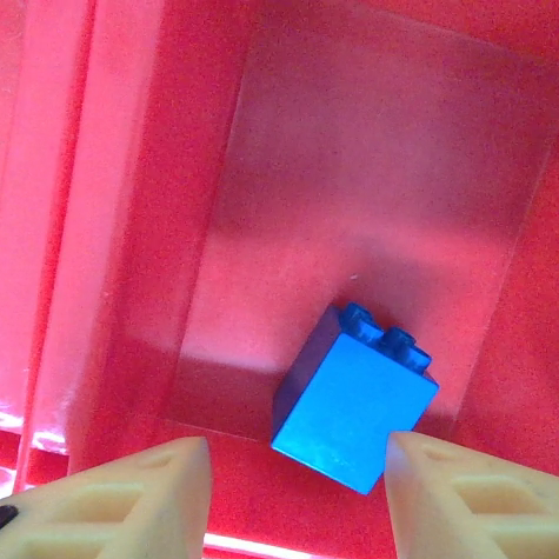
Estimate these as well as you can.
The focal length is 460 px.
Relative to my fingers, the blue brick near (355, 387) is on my right.
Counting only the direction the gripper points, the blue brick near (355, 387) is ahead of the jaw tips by 2.9 cm.
